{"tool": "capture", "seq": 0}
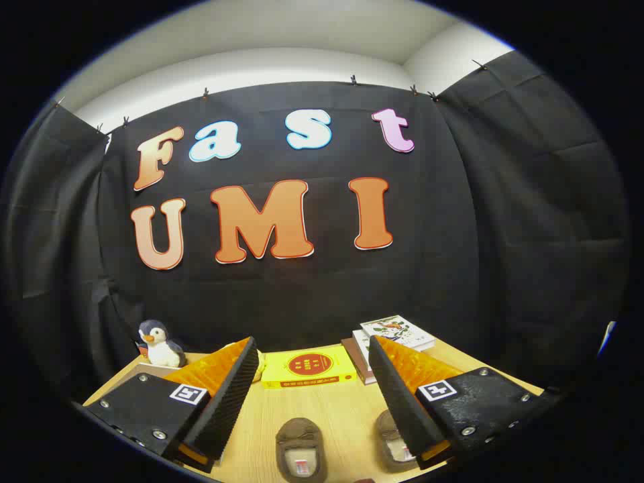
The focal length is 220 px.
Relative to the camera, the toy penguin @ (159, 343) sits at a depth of 49.0 cm.
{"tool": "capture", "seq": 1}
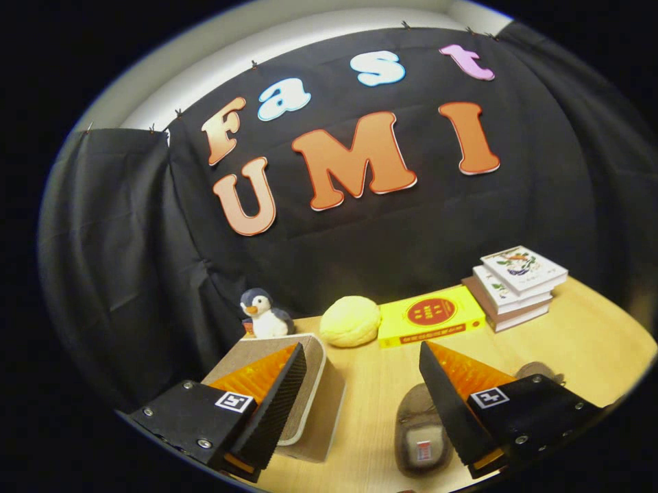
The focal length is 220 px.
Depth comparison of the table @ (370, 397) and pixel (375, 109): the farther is pixel (375, 109).
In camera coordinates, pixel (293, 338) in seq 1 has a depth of 38.5 cm.
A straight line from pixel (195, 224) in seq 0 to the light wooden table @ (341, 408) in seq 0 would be 86.0 cm long.
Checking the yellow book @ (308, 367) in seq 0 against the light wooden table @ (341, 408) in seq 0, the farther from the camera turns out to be the yellow book.
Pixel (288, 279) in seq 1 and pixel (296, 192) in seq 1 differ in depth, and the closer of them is pixel (296, 192) in seq 1.
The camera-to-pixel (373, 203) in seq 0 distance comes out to 85.7 cm.
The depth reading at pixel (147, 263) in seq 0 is 74.4 cm.
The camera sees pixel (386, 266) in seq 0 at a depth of 86.1 cm.
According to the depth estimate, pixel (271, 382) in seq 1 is 9.3 cm from the camera.
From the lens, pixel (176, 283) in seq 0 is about 75.6 cm away.
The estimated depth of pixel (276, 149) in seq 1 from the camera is 77.9 cm.
